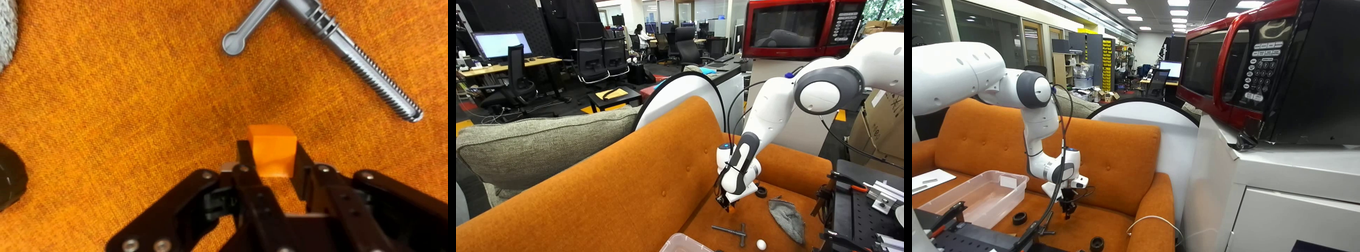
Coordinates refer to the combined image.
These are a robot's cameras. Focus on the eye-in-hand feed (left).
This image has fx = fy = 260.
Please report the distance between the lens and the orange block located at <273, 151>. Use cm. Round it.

15 cm.

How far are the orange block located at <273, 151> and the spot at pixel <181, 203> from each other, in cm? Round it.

7 cm.

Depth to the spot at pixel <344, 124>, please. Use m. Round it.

0.19 m.

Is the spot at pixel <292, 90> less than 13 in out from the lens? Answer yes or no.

Yes.

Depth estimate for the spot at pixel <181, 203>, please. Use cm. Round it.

10 cm.

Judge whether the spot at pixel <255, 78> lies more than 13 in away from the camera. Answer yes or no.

No.

